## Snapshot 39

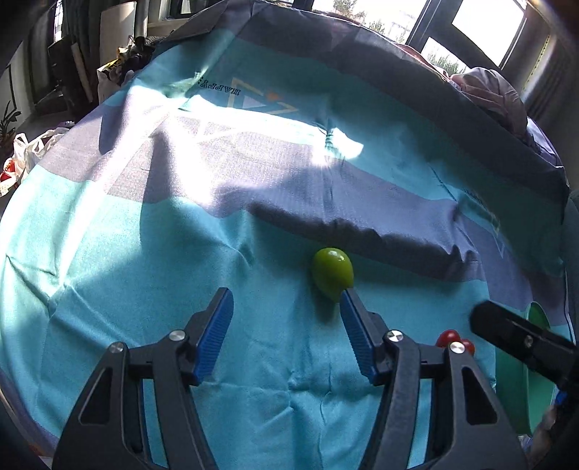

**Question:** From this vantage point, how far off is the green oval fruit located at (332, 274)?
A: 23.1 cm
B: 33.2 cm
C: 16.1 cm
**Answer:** C: 16.1 cm

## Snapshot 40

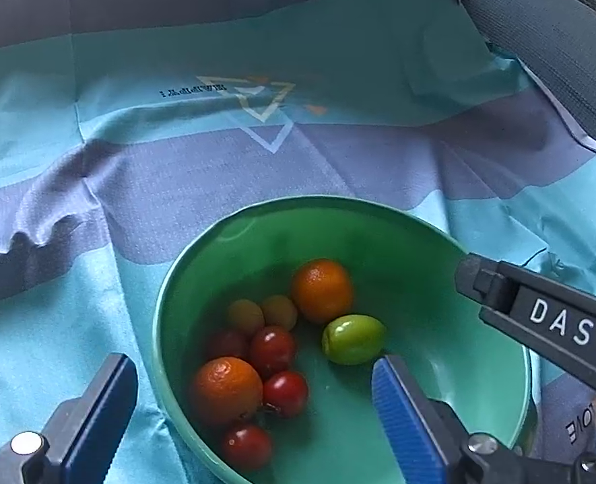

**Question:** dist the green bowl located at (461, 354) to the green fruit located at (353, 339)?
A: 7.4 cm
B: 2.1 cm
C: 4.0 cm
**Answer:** A: 7.4 cm

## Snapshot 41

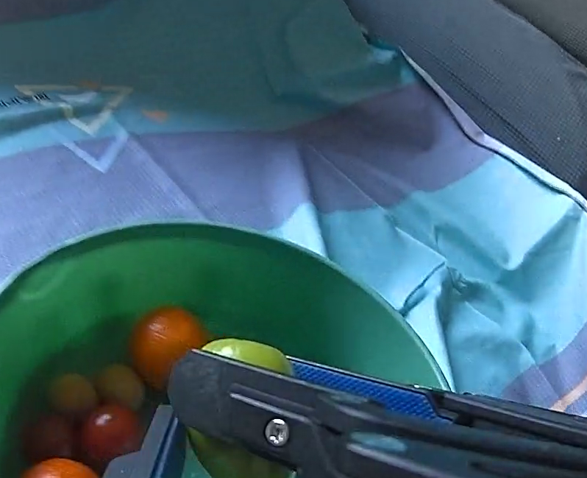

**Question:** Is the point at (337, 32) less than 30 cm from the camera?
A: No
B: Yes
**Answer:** A: No

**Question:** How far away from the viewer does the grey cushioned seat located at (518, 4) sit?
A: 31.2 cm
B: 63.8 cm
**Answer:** B: 63.8 cm

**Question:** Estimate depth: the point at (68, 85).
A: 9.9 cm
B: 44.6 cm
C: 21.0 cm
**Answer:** B: 44.6 cm

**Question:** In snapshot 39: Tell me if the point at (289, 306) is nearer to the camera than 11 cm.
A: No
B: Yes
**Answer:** A: No

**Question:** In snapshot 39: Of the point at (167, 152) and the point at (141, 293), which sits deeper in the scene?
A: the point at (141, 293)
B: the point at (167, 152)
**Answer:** B: the point at (167, 152)

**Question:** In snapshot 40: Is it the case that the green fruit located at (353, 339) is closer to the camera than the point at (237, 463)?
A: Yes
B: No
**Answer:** B: No

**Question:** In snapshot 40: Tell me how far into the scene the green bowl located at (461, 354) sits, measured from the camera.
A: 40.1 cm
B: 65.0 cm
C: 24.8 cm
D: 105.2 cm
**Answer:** C: 24.8 cm

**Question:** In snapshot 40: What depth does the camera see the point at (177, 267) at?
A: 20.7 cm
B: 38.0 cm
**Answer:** A: 20.7 cm

